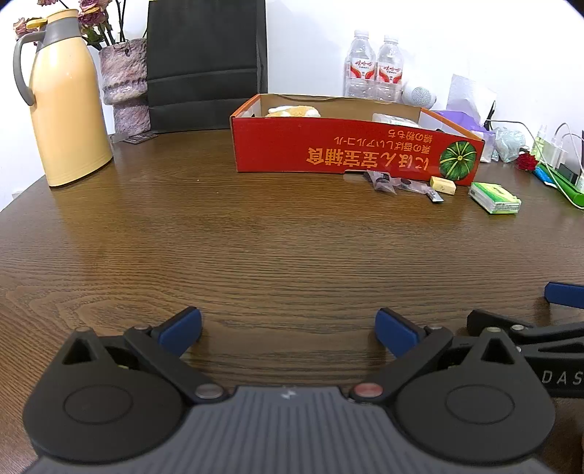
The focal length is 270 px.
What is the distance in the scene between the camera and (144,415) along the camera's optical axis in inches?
1.77

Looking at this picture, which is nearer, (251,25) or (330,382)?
(330,382)

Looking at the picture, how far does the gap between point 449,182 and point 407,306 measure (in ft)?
0.718

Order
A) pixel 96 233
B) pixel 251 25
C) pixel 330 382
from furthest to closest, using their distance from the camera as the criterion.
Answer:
1. pixel 251 25
2. pixel 96 233
3. pixel 330 382

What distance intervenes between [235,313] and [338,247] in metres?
0.095

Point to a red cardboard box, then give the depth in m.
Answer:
(350, 153), 0.298 m

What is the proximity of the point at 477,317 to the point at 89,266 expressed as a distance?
11.38 inches

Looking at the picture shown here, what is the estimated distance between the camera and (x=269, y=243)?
213mm

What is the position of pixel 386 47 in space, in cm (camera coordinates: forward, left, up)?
(45.0, -20.7, 43.0)

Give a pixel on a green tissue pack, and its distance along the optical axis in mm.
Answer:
[494,197], 254 mm

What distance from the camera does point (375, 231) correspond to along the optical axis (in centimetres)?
22.7

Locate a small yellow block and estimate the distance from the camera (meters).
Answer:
[442, 184], 0.293 meters

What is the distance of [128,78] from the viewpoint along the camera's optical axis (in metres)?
0.432

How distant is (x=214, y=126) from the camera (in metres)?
0.502

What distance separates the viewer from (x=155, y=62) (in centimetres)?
42.2

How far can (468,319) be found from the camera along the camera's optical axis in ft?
0.456

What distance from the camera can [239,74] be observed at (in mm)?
437

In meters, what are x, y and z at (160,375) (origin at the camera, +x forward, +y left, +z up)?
(0.065, 0.037, -0.037)

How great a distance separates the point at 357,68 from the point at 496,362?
0.581 meters

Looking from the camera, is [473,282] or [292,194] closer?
[473,282]
